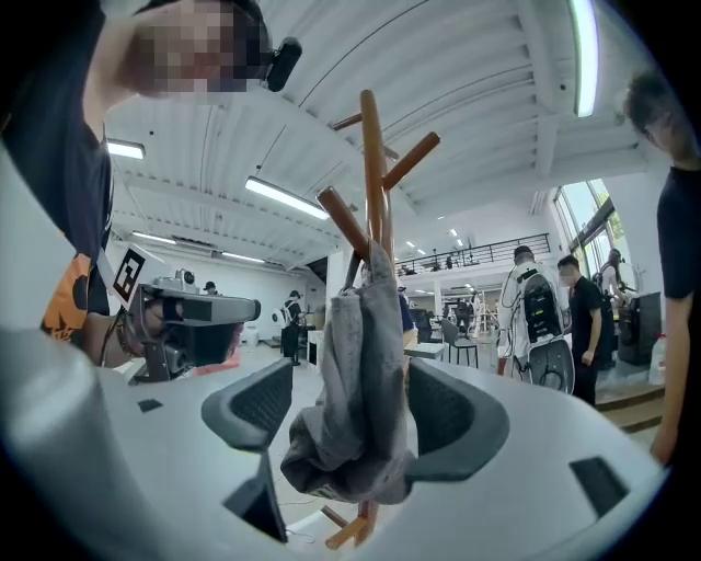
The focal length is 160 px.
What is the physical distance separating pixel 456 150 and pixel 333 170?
152.8 centimetres

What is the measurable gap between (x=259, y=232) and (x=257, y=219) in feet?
2.713

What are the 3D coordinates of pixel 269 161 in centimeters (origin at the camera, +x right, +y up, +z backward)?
(-100.8, 150.6, -178.2)

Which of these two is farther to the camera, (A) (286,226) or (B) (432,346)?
(A) (286,226)

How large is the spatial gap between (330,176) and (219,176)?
1.694m

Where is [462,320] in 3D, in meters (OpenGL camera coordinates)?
(2.971, -1.122, -3.679)

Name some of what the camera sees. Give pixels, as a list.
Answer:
- slanted peg (345, 227)
- cap (357, 384)

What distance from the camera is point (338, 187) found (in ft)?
7.605

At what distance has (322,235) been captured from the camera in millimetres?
3710

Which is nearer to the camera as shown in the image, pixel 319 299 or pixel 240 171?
pixel 240 171

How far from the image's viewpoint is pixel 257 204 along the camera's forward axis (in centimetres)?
264.6

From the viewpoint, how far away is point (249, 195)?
7.864 feet

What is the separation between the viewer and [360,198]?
2.550 metres

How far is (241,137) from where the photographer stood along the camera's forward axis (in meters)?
1.362

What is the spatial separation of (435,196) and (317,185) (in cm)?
181.5

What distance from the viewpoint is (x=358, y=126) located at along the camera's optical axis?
1349 mm

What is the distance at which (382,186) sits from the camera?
17.0cm

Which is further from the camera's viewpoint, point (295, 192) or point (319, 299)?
point (319, 299)
